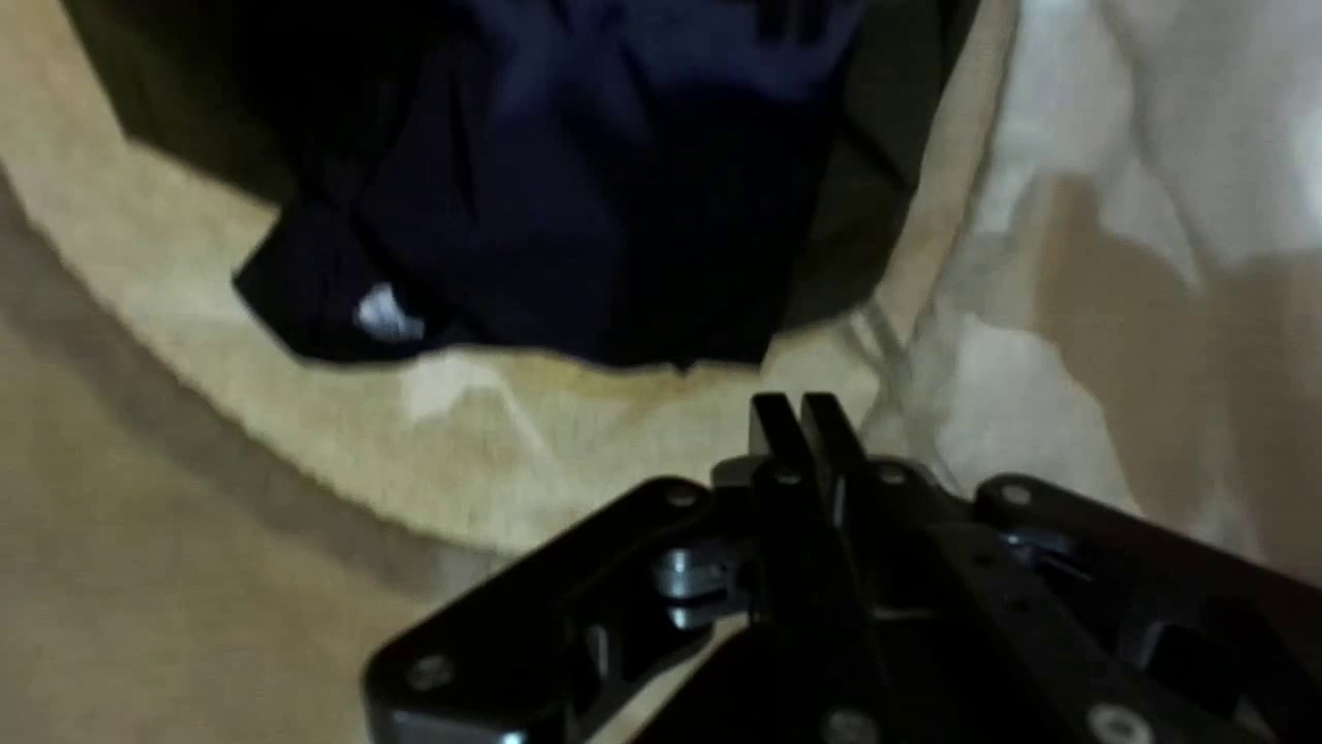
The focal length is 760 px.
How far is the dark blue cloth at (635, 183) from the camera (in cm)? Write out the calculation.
Physical span ~ 18.9 cm
Opposite edges: (301, 183), (819, 183)
Apparent span = 819 - 301 = 518 px
Distance = focal length * physical span / apparent span = 760 * 18.9 / 518 = 27.7 cm
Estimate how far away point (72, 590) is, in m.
0.179
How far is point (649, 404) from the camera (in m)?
0.344
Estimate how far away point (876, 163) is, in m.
0.269
